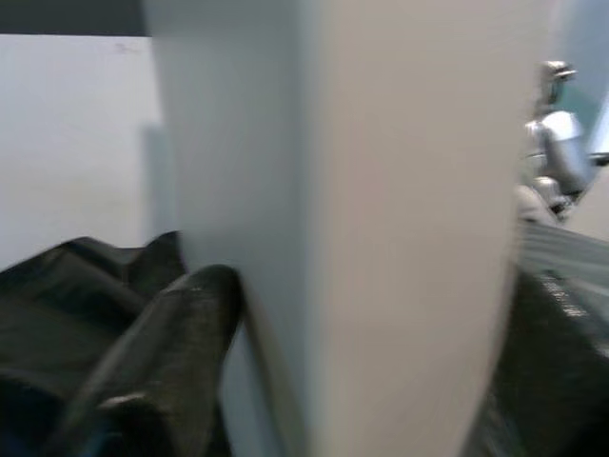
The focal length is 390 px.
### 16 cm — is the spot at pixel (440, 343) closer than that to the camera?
Yes

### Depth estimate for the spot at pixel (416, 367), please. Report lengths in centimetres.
7.0 cm

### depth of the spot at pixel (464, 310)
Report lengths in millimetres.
68 mm

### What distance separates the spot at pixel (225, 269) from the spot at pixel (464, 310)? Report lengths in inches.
2.2 in

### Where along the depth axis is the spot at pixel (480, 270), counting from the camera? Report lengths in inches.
2.6 in

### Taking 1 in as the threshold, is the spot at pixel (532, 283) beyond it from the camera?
Yes

